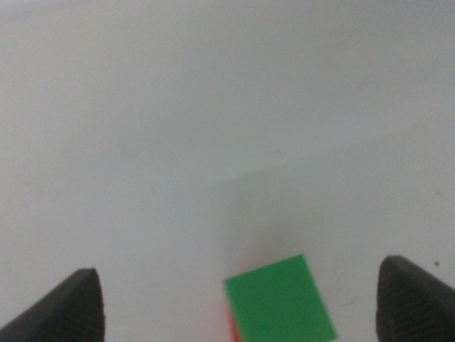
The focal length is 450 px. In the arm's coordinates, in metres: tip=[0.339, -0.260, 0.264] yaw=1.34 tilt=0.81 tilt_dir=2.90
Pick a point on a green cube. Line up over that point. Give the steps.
Green cube: pixel (280, 308)
Spot straight below the gripper: (245, 340)
Offset right in the image ≈ 0.019 m
Offset up in the image ≈ 0.015 m
Image right, in the arm's axes = (cos(yaw), sin(yaw)) = (cos(1.34), sin(1.34)) = (0.229, 0.973)
Image up, in the arm's axes = (-sin(yaw), cos(yaw)) = (-0.973, 0.229)
Move = offset right * image right + offset up * image up = 0.019 * (0.229, 0.973) + 0.015 * (-0.973, 0.229) = (-0.010, 0.022) m
Goal = tip + move = (0.339, -0.260) + (-0.010, 0.022) = (0.329, -0.238) m
Distance to move = sqrt((-0.010)^2 + 0.022^2) = 0.024 m
Lined up to begin with (within 0.02 m)? 0.024 >= 0.02, so no
